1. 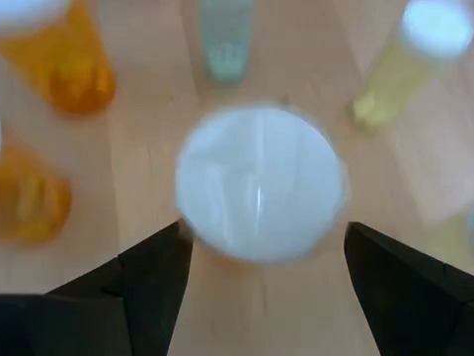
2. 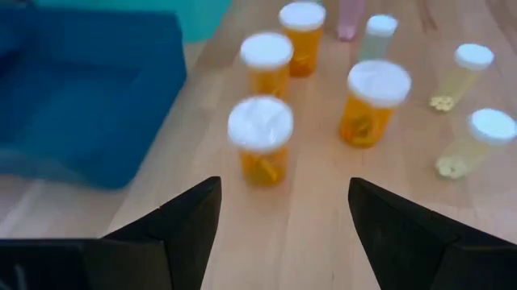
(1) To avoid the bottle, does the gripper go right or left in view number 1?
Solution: right
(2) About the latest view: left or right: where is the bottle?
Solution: right
